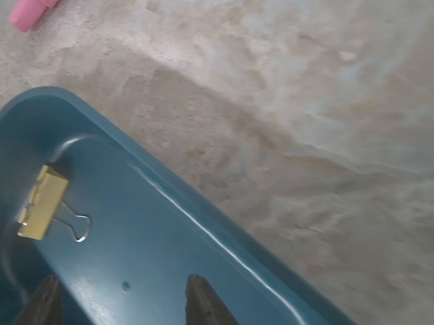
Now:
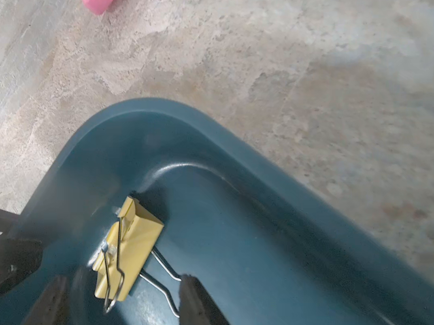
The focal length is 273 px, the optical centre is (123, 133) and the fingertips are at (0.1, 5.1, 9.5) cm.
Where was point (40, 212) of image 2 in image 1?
out of view
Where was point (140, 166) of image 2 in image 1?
[52, 143]
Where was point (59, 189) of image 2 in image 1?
out of view
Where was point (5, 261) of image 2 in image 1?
out of view
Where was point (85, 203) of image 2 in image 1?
[10, 172]
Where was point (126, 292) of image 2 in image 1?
[43, 233]
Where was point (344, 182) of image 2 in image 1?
[170, 140]
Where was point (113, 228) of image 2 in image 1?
[32, 190]
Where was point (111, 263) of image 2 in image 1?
[30, 211]
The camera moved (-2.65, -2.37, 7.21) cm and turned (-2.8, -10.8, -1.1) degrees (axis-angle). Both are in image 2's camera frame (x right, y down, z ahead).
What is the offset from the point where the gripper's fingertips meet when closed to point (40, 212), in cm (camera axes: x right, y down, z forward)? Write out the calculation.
Same point in image 1: out of view, so can't triangulate
Depth ≈ 14.1 cm
Right of the camera ≈ -4.2 cm
Down from the camera ≈ 3.8 cm
Offset = (right, down, depth) - fingertips = (-4.2, 3.8, 14.1) - (0.1, 5.1, 9.5) = (-4.3, -1.3, 4.6) cm
Between the fingers? no
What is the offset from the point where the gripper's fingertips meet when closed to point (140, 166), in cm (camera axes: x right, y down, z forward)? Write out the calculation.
Same point in image 1: (52, 143)
Lens distortion: small
Corrected for the turn = (52, 143) rotated by (2.8, 10.8, 1.1) degrees = (105, 129)
Parallax in y = 129 - 166 = -37 px
Pixels from centre = 129 - 133 = -4 px
Depth = (focal length * move down - pixels from centre * move ahead) / parallax = (273 * (-2.37) - (-4) * 7.21) / (-37) = (-647.01 - (-28.84)) / (-37) = -618.17 / (-37) = 16.7 cm
Right of the camera = (x - centre x) * depth / focal length = (140 - 123) * 16.7 / 273 = 1.0 cm
Down from the camera = (y - centre y) * depth / focal length = (166 - 133) * 16.7 / 273 = 2.0 cm
Offset = (right, down, depth) - fingertips = (1.0, 2.0, 16.7) - (0.1, 5.1, 9.5) = (0.9, -3.1, 7.2) cm
Between the fingers? no
